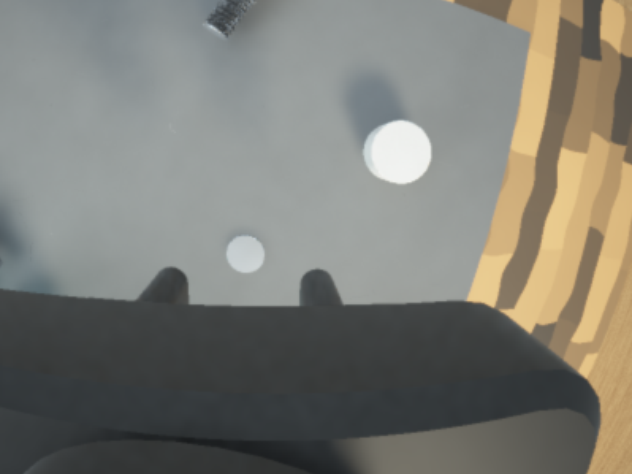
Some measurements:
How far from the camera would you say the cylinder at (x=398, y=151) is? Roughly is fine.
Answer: 0.19m
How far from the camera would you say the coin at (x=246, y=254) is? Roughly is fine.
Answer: 0.22m
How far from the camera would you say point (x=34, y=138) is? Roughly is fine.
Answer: 0.21m
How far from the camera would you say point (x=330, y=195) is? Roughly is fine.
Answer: 0.22m
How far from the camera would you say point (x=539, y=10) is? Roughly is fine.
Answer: 0.21m
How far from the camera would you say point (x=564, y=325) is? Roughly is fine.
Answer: 0.24m
